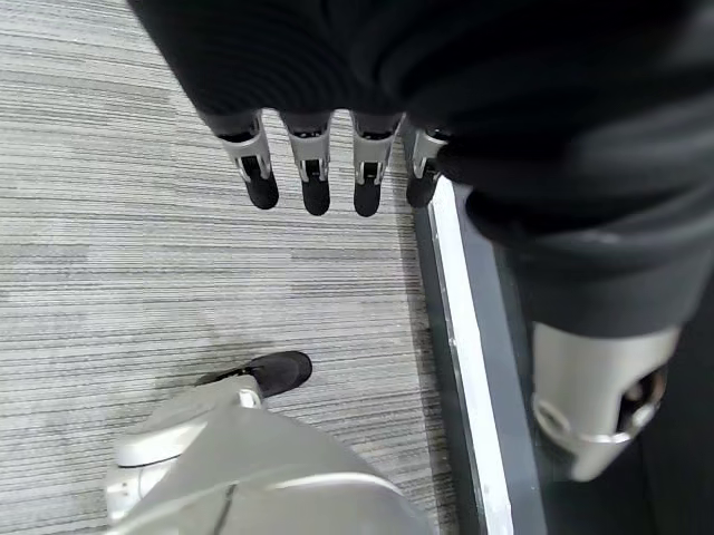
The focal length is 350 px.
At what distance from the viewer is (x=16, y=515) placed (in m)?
0.445

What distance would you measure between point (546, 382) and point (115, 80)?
2.699 ft

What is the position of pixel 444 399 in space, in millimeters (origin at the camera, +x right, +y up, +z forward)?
(147, -206, 633)

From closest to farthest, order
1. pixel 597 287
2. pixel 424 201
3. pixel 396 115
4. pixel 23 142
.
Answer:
1. pixel 597 287
2. pixel 396 115
3. pixel 424 201
4. pixel 23 142

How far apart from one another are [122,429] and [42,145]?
18.43 inches

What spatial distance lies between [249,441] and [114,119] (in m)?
0.676

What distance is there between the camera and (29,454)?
0.465 m

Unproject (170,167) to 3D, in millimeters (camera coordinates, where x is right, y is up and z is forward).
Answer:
(-340, 209, 613)

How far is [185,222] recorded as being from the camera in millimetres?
600

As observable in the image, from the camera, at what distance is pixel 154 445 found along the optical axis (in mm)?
244

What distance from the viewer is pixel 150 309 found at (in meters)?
0.552

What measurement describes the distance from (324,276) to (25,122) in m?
0.542

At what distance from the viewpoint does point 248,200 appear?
25.38 inches

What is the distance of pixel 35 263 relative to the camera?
516 millimetres

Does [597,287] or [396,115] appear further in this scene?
[396,115]

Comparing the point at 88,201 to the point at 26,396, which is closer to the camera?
the point at 26,396

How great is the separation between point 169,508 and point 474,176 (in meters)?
0.140

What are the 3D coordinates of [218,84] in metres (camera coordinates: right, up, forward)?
(-0.027, 0.038, 0.066)

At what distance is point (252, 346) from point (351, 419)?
0.714 ft

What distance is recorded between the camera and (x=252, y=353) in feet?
1.927

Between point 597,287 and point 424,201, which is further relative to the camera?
point 424,201

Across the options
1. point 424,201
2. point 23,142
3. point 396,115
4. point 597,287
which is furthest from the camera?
point 23,142

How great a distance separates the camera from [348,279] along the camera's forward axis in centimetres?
67.4
